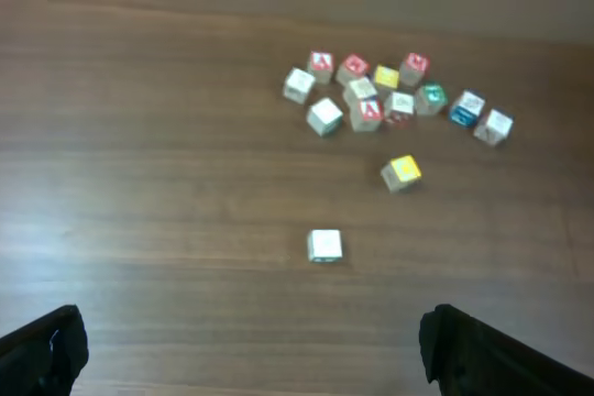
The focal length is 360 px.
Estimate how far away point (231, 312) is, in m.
0.39
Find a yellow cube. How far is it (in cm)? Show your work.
Position in the image: (402, 173)
Edges: (385, 181), (415, 164)
Span in the image = sqrt((415 - 385)**2 + (181 - 164)**2) = 34 px
Actual span ~ 4.2 cm
Depth = focal length * actual span / span in the image = 360 * 4.2 / 34 = 44.5 cm
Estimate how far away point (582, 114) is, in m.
0.54
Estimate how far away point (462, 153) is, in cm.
49.2
